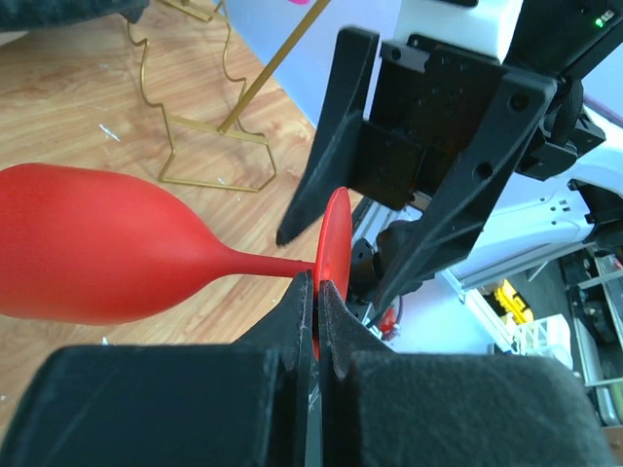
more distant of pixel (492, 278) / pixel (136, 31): pixel (492, 278)
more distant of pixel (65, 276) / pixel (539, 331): pixel (539, 331)
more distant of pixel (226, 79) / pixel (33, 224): pixel (226, 79)
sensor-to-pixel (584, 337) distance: 410 cm
